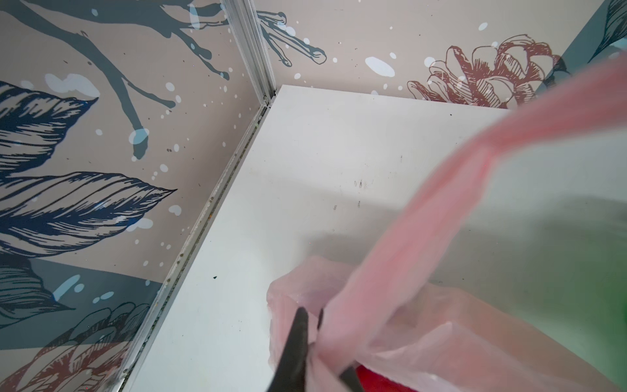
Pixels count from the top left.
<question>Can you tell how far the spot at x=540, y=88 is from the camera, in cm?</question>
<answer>39.5 cm</answer>
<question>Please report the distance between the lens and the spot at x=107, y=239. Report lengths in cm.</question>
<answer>30.2 cm</answer>
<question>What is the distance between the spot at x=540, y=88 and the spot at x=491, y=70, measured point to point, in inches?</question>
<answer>3.7 in</answer>
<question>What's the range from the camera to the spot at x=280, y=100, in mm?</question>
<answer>513 mm</answer>
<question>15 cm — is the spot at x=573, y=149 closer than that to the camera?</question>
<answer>nope</answer>
